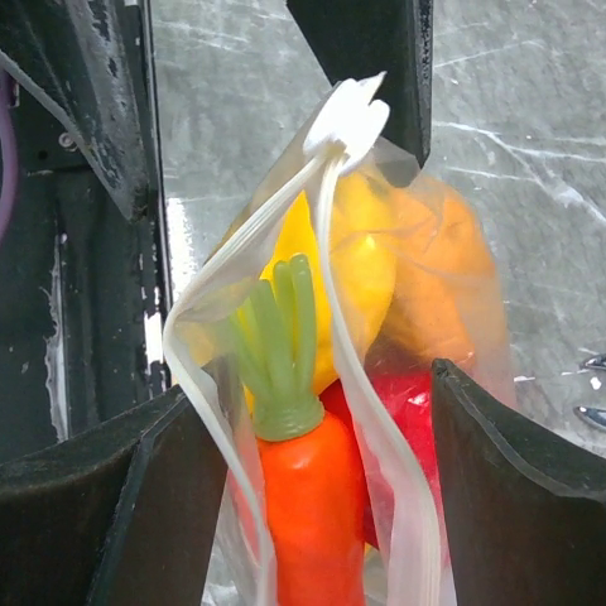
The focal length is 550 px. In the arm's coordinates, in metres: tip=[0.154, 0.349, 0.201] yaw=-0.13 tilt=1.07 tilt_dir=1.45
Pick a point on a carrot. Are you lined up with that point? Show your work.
Carrot: at (313, 493)
Where the gripper would land if it went straight down: (351, 391)
Error right in the image: about -0.004 m
Error up in the image: about -0.031 m
Image right, in the arm's axes = (cos(yaw), sin(yaw)) = (cos(-0.13), sin(-0.13)) = (0.992, -0.130)
Image up, in the arm's axes = (-sin(yaw), cos(yaw)) = (0.130, 0.992)
Move = error right * image right + error up * image up = -0.004 * (0.992, -0.130) + (-0.031) * (0.130, 0.992) = (-0.008, -0.030) m
Target = tip + move = (0.154, 0.349) + (-0.008, -0.030) = (0.146, 0.319) m
Length of the move = sqrt((-0.008)^2 + (-0.030)^2) = 0.031 m
Lined up (within 0.02 m)? 0.031 >= 0.02, so no
